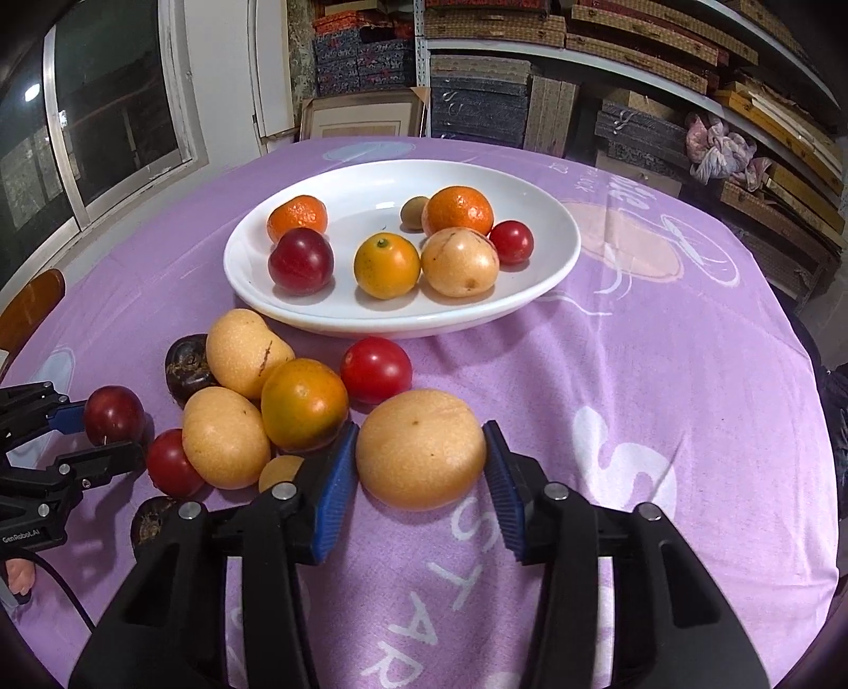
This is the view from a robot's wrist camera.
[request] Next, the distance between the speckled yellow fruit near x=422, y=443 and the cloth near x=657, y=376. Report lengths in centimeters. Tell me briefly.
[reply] 15.5cm
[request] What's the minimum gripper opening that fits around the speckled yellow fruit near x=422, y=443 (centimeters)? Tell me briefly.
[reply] 4.5cm wide.
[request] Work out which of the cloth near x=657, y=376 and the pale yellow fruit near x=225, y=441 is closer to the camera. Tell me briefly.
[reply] Going with the pale yellow fruit.
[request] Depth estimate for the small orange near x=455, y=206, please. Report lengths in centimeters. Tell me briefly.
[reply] Approximately 19.1cm.
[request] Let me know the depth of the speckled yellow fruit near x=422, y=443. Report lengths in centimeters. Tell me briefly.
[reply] 10.2cm.
